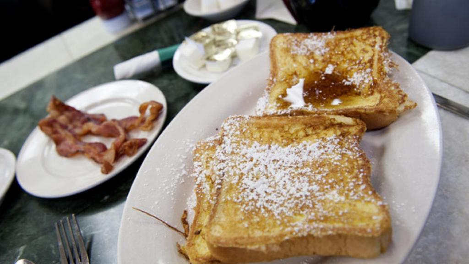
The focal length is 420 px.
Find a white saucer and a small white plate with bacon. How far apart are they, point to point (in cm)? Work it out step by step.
White saucer: pixel (79, 167), depth: about 39.1 cm
Small white plate with bacon: pixel (89, 137), depth: about 42.4 cm
Difference in the image plane: about 2.7 cm
Depth difference = 42.4 - 39.1 = 3.3 cm
Straight-line distance = sqrt(difference in the image plane^2 + depth difference^2) = sqrt(2.7^2 + 3.3^2) = 4.3 cm
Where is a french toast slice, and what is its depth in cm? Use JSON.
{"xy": [295, 191], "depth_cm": 28.4}
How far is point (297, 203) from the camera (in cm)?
27.9
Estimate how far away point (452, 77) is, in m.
0.360
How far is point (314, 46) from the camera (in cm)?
37.5
